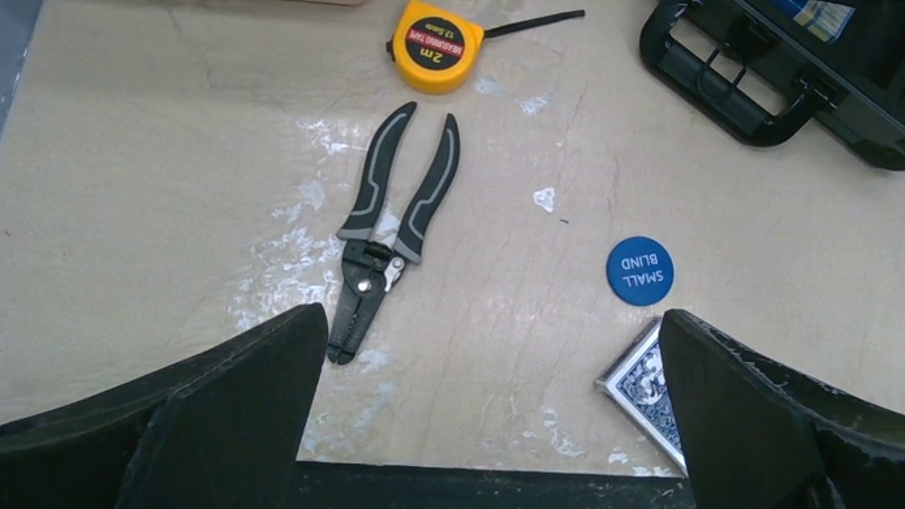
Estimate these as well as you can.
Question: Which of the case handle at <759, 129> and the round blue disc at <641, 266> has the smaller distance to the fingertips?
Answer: The round blue disc, it's closer.

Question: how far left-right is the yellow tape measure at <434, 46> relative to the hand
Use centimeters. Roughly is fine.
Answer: 5 centimeters to the left to line up with the yellow tape measure at <434, 46>.

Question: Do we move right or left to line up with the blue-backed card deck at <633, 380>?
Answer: Easy: right.

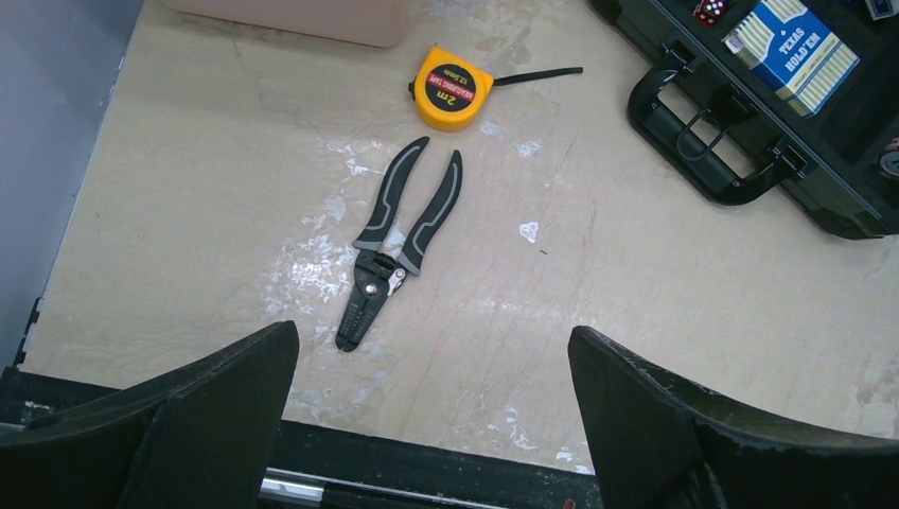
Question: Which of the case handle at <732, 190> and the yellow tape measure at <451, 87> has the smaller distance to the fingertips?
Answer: The yellow tape measure, it's closer.

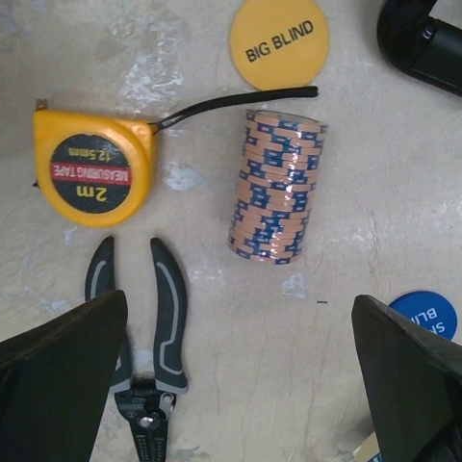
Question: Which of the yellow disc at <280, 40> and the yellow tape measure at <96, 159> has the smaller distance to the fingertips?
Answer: The yellow tape measure, it's closer.

